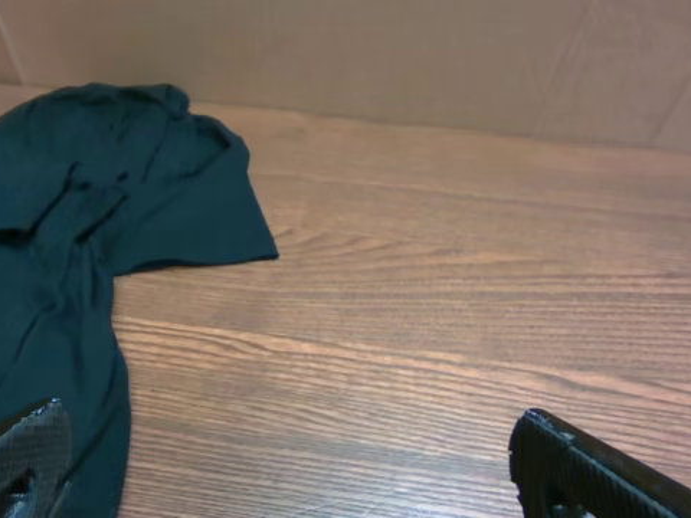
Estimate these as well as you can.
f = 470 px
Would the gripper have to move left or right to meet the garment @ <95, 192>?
Left
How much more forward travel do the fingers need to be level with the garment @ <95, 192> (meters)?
0.310 meters
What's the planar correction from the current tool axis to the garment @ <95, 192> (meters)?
Left: 0.169 meters / down: 0.050 meters
